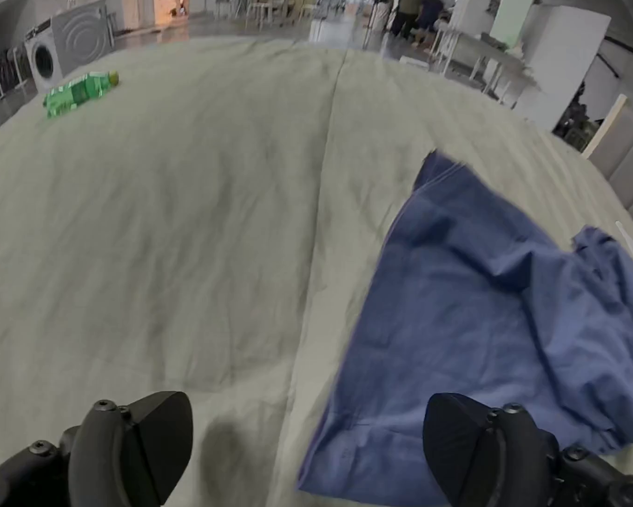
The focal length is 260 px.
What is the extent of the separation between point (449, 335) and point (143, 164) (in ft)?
0.871

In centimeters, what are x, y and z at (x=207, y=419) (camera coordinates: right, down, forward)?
(-4.8, 7.2, 9.4)

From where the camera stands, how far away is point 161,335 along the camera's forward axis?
0.111m

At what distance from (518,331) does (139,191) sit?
0.985ft

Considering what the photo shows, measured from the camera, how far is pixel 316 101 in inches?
11.63

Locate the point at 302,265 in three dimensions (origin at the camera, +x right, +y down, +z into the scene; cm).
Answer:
(-0.8, 0.7, 14.9)

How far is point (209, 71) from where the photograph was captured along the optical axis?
1.135 ft

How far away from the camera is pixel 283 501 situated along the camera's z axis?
0.078 meters

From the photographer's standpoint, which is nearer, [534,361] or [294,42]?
[534,361]

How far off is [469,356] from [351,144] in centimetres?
20.5

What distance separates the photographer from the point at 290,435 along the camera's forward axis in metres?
0.097

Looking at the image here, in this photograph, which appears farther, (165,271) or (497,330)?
(497,330)

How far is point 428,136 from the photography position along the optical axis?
0.286m

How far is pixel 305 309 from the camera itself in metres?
0.133

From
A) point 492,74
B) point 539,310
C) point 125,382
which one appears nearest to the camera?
point 125,382

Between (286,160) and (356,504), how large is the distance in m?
0.232

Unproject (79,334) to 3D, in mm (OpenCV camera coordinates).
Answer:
(-128, 41, 100)

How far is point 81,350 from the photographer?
0.095 metres

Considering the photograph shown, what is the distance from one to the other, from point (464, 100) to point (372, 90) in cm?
27.2

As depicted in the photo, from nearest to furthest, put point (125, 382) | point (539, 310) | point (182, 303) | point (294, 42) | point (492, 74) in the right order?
point (125, 382) → point (182, 303) → point (539, 310) → point (294, 42) → point (492, 74)

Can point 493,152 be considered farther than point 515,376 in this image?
Yes

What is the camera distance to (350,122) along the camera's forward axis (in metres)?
0.270

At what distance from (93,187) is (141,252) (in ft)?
0.326
